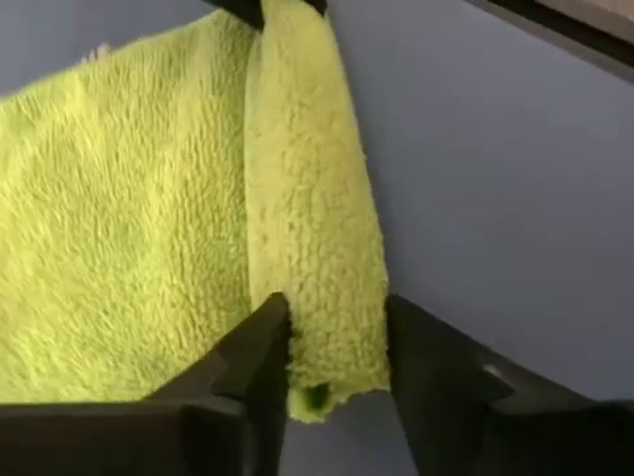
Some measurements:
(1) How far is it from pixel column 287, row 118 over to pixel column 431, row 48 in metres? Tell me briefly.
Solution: 0.062 m
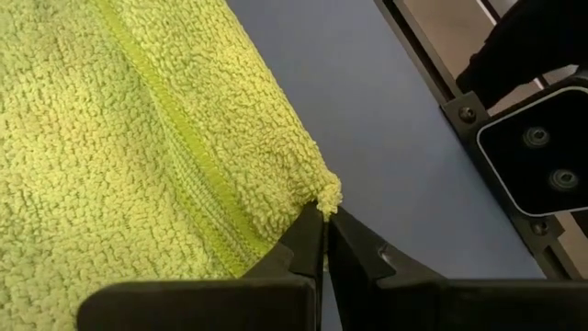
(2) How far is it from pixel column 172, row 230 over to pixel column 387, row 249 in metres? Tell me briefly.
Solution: 0.082 m
